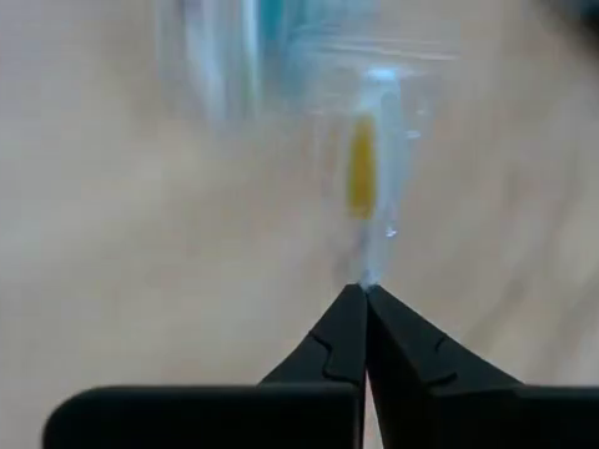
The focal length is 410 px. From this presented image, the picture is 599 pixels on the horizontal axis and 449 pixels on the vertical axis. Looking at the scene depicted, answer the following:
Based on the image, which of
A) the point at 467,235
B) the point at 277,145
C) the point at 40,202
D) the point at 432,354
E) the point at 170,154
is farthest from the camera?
the point at 467,235

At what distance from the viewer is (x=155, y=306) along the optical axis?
0.201 meters

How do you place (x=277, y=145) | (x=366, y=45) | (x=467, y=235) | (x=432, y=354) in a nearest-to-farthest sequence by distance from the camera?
(x=432, y=354) < (x=277, y=145) < (x=467, y=235) < (x=366, y=45)

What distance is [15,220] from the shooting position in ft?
0.638

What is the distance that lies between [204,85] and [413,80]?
0.165m

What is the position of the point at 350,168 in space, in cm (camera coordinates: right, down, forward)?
(3.4, -3.7, 26.7)

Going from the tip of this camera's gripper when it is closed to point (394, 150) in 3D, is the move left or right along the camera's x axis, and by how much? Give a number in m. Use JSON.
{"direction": "right", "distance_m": 0.051}

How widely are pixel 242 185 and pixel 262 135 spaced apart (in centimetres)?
3.8

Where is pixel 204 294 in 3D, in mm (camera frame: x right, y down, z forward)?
(-49, 36, 211)

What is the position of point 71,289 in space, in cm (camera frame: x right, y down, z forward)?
(-10.5, 3.0, 19.2)

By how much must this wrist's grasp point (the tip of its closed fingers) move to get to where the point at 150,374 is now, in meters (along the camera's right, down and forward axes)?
(-0.086, 0.050, 0.082)

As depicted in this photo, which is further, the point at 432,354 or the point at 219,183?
the point at 219,183

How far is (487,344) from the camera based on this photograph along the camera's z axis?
0.841 ft

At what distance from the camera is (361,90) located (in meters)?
0.293

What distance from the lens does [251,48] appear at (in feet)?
0.897

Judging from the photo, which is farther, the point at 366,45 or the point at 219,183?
the point at 366,45

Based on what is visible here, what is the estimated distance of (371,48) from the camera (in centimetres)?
31.1

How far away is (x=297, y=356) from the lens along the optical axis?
0.068 metres

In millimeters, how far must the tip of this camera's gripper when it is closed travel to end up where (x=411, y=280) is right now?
156

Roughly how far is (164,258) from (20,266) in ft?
0.200

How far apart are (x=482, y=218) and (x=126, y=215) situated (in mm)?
238

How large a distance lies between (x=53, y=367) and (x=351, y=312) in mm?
157

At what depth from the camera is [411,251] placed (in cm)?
26.2

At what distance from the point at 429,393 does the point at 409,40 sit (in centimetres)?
33.4

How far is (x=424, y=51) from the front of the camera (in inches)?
13.05

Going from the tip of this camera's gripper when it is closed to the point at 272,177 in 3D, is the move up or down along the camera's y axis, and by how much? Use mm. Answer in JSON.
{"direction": "up", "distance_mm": 48}

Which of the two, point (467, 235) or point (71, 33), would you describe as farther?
point (467, 235)
